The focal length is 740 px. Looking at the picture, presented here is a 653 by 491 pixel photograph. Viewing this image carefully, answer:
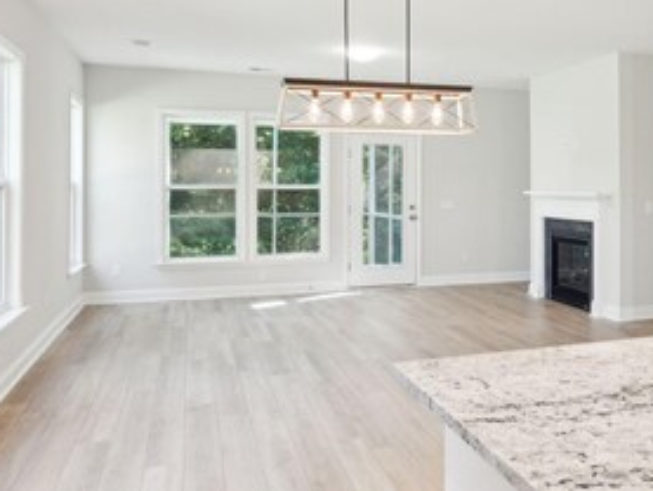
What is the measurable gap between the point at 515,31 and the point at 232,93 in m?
4.05

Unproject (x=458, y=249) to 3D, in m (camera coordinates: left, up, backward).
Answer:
(-1.75, -0.05, -9.63)

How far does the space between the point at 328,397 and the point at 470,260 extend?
5.24 m

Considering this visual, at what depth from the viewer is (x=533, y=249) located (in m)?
8.52

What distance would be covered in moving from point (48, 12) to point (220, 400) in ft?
10.9

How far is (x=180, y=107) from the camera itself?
896 cm

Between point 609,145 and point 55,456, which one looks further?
point 609,145

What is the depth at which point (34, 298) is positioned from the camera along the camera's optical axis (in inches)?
243

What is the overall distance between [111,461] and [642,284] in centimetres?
499

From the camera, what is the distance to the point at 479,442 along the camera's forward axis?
1289mm

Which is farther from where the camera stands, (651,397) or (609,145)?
(609,145)

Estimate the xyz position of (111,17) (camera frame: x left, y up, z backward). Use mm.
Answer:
(1602, 1785, -6200)

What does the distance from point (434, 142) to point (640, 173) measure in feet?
10.4

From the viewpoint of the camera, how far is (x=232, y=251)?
922 cm

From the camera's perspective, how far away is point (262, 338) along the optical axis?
22.0 ft

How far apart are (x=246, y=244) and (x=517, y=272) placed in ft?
11.6

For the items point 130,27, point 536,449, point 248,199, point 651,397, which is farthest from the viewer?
point 248,199

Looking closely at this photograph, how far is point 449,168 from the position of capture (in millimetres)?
9460

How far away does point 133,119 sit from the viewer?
8.93 metres

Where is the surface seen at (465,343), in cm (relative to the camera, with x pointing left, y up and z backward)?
(-118, -82, -618)

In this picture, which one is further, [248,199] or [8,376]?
[248,199]

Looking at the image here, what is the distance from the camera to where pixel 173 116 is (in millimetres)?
8971

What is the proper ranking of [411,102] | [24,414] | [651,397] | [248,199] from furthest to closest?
[248,199], [24,414], [411,102], [651,397]
